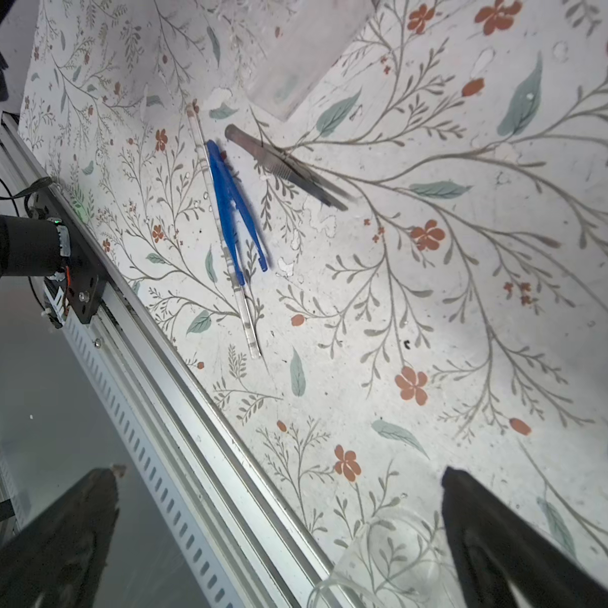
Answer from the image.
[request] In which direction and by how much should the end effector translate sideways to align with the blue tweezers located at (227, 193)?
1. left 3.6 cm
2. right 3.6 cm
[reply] 1
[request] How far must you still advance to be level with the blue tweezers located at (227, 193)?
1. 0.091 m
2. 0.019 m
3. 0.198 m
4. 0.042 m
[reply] 3
